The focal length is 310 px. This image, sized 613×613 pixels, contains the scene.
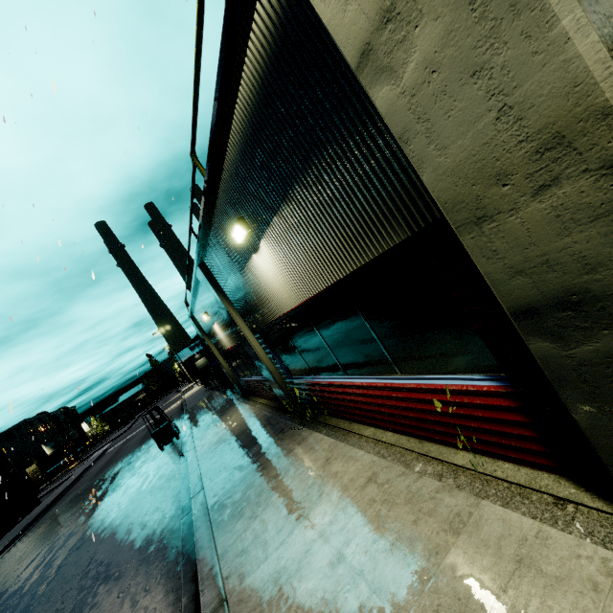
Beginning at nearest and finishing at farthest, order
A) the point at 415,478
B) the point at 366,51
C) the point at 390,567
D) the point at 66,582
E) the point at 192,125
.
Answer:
the point at 366,51
the point at 390,567
the point at 415,478
the point at 192,125
the point at 66,582

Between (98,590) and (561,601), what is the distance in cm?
868

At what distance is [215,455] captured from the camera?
9.27 metres

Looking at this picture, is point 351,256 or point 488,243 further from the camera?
point 351,256

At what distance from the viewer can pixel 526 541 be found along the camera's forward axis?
239 centimetres

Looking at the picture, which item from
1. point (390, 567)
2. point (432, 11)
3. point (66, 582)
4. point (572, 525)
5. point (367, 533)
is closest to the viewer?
point (432, 11)

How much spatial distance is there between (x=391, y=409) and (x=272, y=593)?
2626 mm

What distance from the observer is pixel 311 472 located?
516cm

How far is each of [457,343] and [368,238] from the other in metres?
1.39

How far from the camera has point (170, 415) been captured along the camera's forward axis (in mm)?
33188

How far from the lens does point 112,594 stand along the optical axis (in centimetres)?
604

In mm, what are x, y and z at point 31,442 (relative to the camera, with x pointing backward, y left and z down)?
(-78188, 70247, 34574)

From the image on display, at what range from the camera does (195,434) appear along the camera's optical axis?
46.0ft

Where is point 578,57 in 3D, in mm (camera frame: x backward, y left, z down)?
(-1275, -1134, -1034)

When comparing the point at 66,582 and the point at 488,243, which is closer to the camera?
the point at 488,243

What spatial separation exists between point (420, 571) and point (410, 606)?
0.91ft

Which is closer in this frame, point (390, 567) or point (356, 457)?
point (390, 567)

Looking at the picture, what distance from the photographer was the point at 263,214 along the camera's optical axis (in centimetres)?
448

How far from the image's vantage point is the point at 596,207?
58.2 inches

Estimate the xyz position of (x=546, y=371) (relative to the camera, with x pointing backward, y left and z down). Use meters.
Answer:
(-2.13, -1.67, 0.45)

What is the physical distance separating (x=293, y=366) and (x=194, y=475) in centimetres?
443

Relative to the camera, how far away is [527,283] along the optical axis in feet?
6.29

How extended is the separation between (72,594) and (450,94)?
37.5 ft
